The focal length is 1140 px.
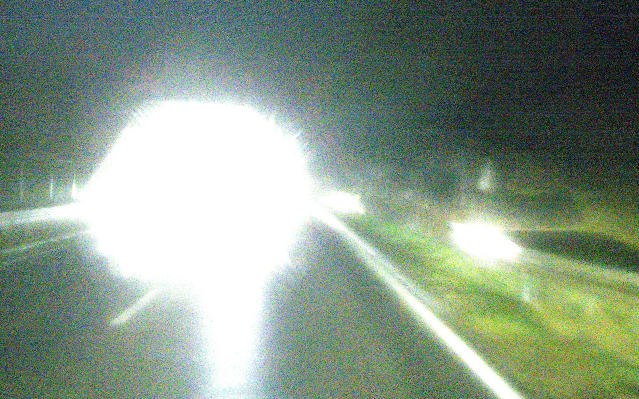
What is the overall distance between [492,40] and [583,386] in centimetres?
3096

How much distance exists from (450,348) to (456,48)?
32640mm

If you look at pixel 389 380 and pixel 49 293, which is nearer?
pixel 389 380

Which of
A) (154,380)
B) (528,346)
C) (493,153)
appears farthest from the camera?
(493,153)

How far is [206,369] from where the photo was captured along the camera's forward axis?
9.20 meters

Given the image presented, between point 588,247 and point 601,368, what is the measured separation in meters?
7.89

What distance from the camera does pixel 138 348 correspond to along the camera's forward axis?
1020cm

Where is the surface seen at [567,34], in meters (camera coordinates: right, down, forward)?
(6.32, -4.04, 28.83)

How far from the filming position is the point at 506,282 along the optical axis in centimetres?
1668

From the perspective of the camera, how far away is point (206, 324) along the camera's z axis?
40.4ft

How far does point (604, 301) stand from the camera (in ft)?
37.9

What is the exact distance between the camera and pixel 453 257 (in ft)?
64.6

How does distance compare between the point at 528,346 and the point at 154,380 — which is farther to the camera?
the point at 528,346

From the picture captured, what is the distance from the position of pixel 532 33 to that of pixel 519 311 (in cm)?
2183

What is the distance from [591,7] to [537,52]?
229 inches

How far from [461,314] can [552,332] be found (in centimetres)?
138

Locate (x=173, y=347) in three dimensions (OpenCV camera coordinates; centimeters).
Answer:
(-131, 137, 1036)

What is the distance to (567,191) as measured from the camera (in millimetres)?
17343

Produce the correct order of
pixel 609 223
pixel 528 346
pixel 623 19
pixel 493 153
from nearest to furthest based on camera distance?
pixel 528 346, pixel 609 223, pixel 493 153, pixel 623 19

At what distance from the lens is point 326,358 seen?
9832 millimetres

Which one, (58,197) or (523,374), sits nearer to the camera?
(523,374)

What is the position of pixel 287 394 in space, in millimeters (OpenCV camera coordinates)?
(-210, 1396, 8041)

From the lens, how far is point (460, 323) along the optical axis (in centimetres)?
1244
